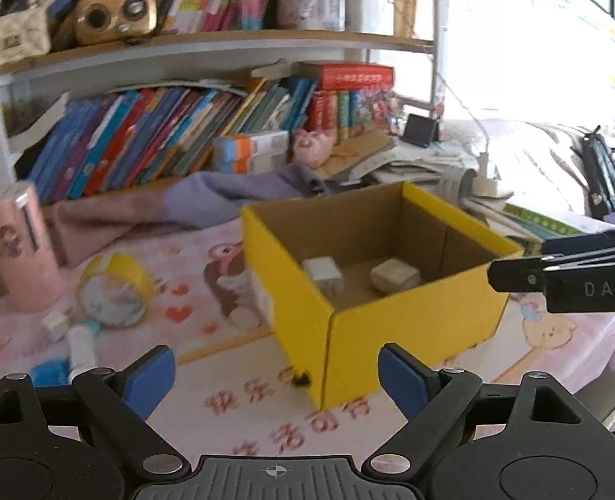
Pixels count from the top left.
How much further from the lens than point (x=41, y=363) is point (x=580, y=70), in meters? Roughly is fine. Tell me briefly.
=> With point (x=41, y=363) set to zero depth, point (x=580, y=70) sits at 1.30 meters.
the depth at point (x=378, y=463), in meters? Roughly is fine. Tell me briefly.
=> From the viewpoint of this photo, point (x=378, y=463) is 0.06 meters away.
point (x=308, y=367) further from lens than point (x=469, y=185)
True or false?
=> false
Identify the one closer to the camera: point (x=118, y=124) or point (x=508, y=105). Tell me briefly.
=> In the depth comparison of point (x=118, y=124) and point (x=508, y=105), the closer one is point (x=118, y=124).
